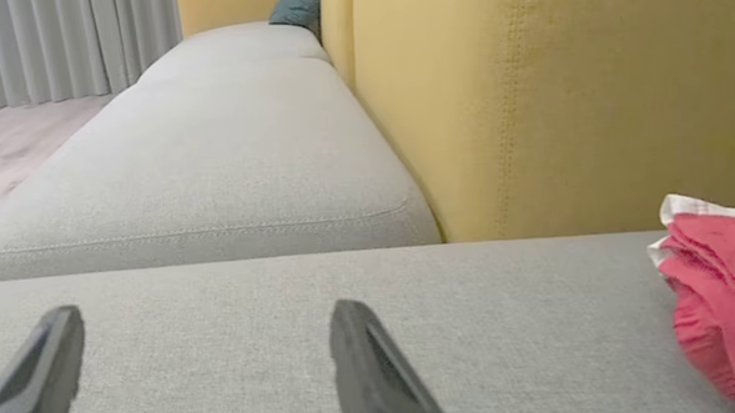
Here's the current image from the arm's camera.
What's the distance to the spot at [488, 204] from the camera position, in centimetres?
64.3 centimetres or so.
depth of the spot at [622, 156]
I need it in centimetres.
60.4 centimetres, roughly.
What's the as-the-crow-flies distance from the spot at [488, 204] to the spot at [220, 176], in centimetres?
About 29.2 centimetres apart.
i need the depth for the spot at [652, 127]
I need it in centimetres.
Roughly 59.7 centimetres from the viewpoint.
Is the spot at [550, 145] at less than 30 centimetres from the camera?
No.
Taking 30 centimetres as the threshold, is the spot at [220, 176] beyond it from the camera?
Yes.
